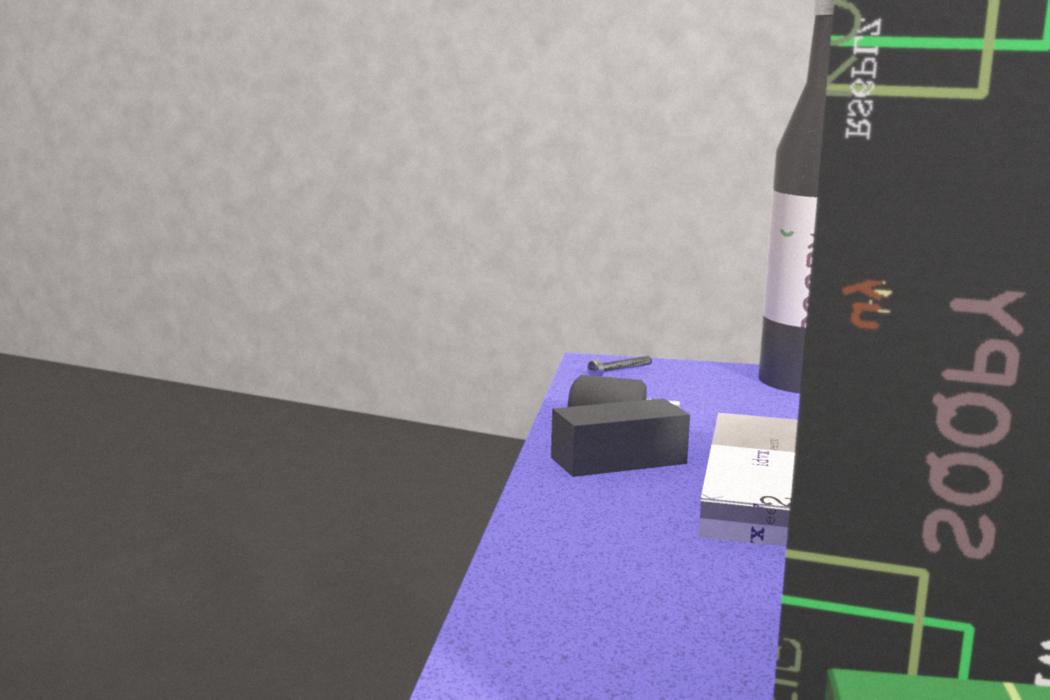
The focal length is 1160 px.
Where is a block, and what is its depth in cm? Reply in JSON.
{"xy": [619, 437], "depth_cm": 54.5}
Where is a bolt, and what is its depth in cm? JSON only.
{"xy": [616, 365], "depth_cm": 70.8}
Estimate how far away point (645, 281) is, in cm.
308.4
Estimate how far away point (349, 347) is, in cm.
350.7
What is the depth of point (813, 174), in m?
0.651
